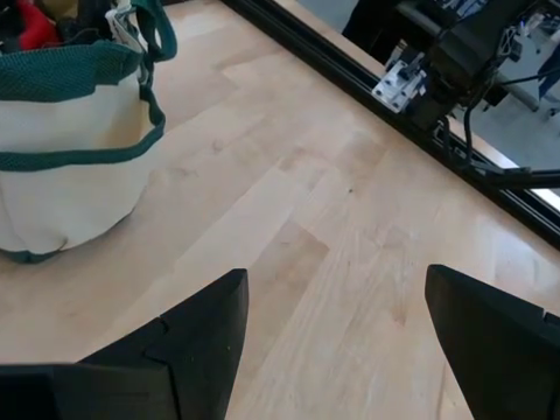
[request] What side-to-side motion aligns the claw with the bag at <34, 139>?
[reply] From here, 12.2 cm left.
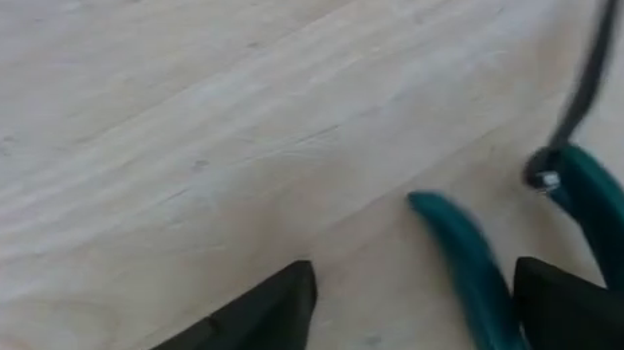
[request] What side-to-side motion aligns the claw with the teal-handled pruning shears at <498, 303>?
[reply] From here, 1.7 cm right.
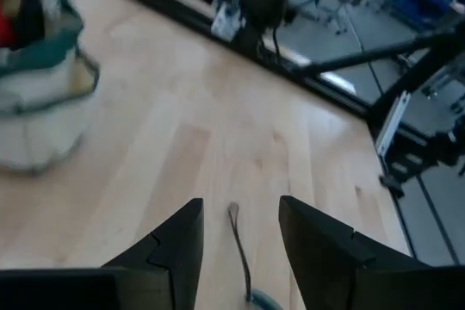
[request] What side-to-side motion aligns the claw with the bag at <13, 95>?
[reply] From here, 15.0 cm left.
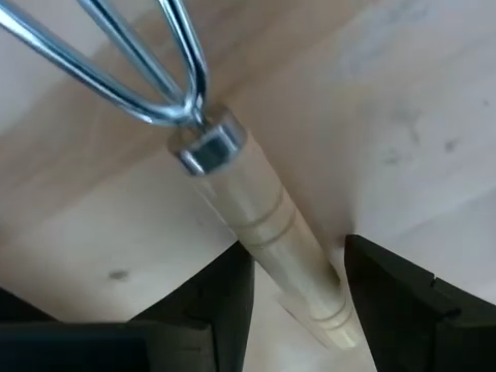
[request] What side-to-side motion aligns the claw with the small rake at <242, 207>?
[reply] From here, 1.5 cm left.
